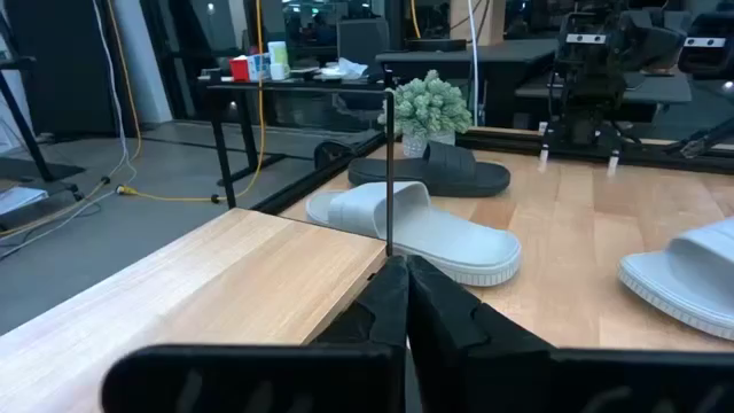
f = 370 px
Q: What's the depth to the board at (195, 287) (m)? Return JSON.
A: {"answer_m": 0.30}
Q: Work out how far point (584, 195) is from the board at (195, 287). (Unit: m) Return JSON.
A: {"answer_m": 0.51}
Q: From where this photo was taken, how far away is point (68, 83) (m)? Return JSON.
A: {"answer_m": 3.88}
Q: distance from point (453, 134) to point (68, 83) (m)? Return JSON.
A: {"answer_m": 4.81}
Q: what depth is point (76, 86) at
(Unit: m) Return JSON.
A: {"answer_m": 3.93}
Q: What is the depth value of point (453, 134) (m)? Return JSON.
A: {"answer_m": 0.64}
Q: So how far away from us is point (388, 225) in this picture (m)? Return JSON.
A: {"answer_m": 0.34}
Q: Find which of point (584, 195) and point (184, 150) lies farther from the camera. Return JSON.
A: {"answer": "point (184, 150)"}
